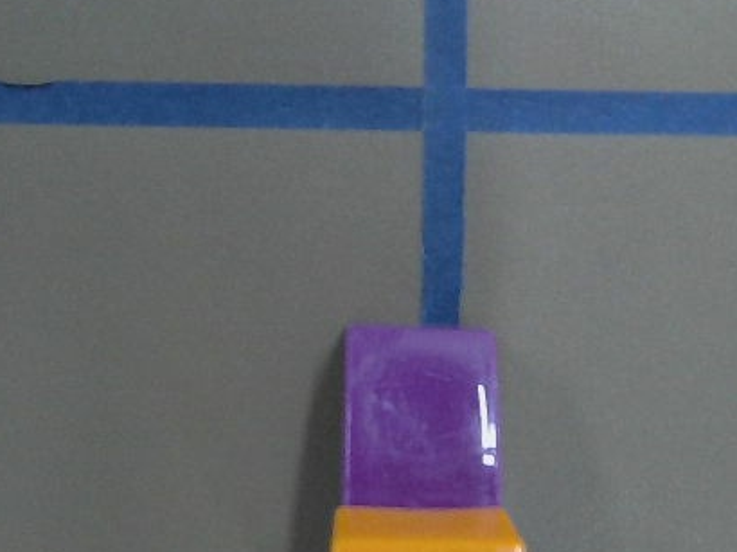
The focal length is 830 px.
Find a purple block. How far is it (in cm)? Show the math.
Location: (421, 394)
Opposite edges: (346, 417), (498, 417)
Size in pixels = 498 - 346 = 152 px
Physical size ~ 3.1 cm
Depth = focal length * physical size / size in pixels = 830 * 3.1 / 152 = 16.9 cm
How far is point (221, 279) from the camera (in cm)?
19.3
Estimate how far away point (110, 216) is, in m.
0.19
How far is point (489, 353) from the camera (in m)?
0.17
